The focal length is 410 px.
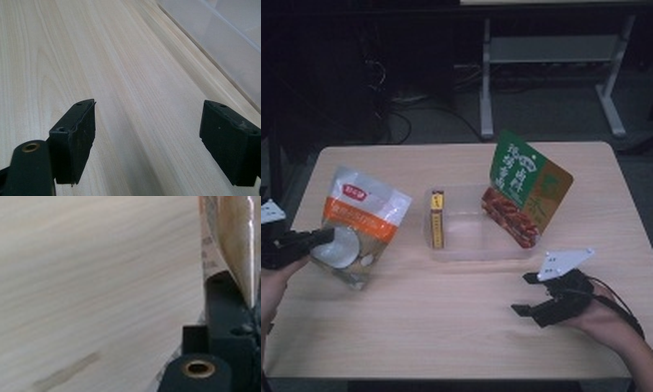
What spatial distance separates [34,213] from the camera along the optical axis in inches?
12.66

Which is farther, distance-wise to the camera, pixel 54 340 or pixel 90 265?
pixel 90 265

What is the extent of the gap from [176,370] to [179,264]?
9.00 inches

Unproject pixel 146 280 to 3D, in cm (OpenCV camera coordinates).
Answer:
(1.2, -0.9, 28.5)

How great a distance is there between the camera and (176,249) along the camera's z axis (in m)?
0.305

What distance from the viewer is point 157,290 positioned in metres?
0.279

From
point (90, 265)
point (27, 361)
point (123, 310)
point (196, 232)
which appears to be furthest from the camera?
point (196, 232)

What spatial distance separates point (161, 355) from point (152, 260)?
0.258 feet

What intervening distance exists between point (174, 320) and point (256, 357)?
18.6 cm

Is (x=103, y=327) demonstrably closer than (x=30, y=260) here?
Yes

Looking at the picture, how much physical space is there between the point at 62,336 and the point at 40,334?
0.013 meters

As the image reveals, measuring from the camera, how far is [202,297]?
10.91 inches

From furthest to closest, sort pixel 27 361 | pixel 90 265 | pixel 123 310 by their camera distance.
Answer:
pixel 90 265
pixel 123 310
pixel 27 361

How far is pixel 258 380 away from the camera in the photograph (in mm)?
79

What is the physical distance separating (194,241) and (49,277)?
110 millimetres

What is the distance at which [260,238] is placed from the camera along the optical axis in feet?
0.304

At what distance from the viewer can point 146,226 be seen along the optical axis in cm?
31.9

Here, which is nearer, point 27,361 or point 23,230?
point 27,361

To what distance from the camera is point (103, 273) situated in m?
0.287

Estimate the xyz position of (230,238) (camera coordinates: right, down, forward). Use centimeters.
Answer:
(2.5, -1.4, 9.7)

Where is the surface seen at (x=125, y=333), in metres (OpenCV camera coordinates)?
(-0.002, 0.024, 0.257)

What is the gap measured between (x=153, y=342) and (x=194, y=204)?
14.3cm

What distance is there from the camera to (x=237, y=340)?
78 millimetres
